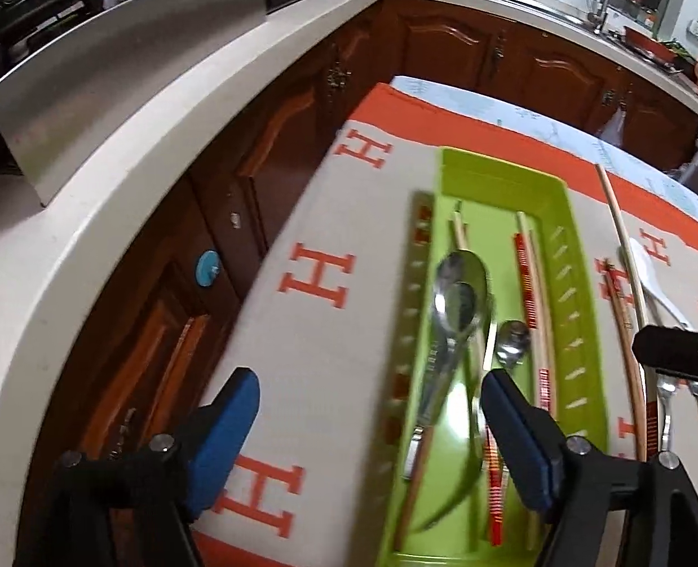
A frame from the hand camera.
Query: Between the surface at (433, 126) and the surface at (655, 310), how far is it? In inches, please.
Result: Estimated: 12.2 in.
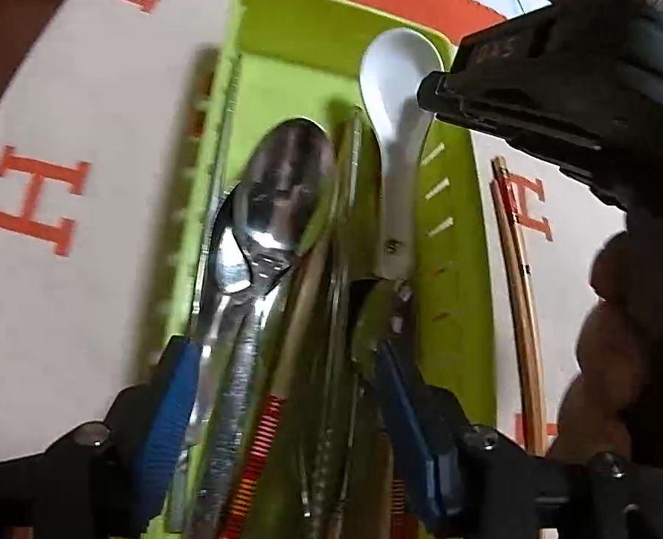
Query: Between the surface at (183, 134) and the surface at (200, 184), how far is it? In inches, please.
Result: Estimated: 2.5 in.
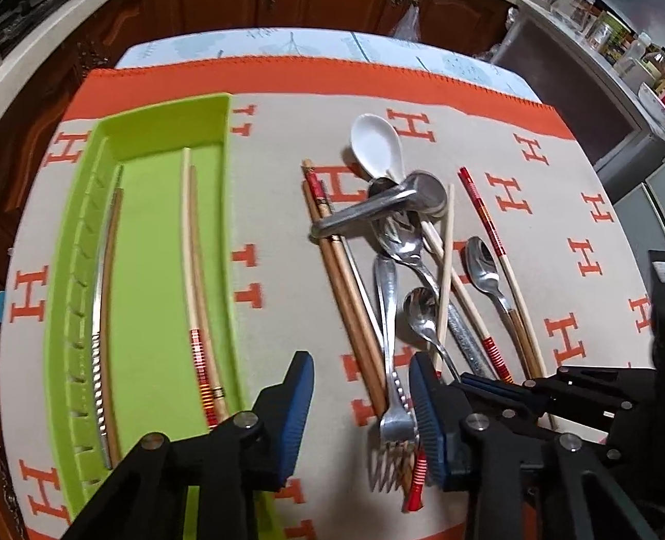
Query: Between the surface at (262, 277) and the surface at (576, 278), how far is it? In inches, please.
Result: Estimated: 11.5 in.
